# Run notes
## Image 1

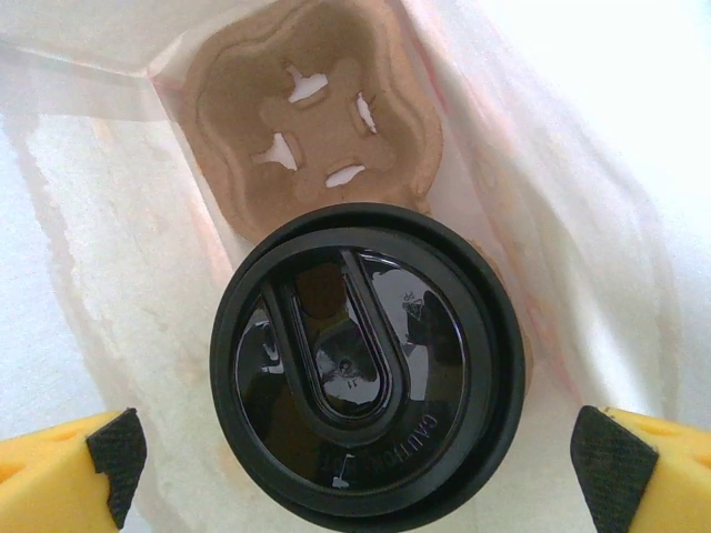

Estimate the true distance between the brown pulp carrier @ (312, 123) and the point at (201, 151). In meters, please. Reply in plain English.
Looks like 0.06 meters.
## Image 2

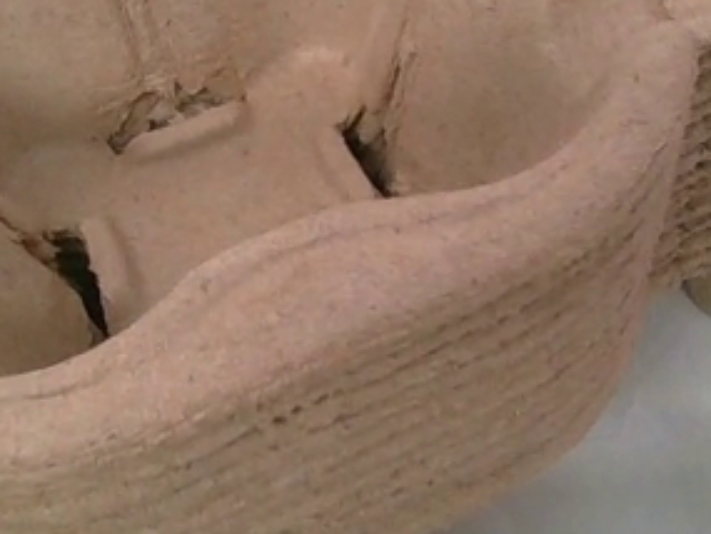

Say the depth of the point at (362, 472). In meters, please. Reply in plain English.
0.10 meters.
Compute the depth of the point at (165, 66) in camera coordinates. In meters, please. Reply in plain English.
I'd say 0.15 meters.
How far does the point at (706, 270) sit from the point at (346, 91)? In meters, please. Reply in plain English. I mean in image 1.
Straight line: 0.20 meters.
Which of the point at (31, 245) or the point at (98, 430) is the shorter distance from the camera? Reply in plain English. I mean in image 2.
Going with the point at (98, 430).
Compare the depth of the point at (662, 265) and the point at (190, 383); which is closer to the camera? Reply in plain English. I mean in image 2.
The point at (190, 383) is the nearer one.
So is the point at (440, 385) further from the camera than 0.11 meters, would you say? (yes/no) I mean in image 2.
No.
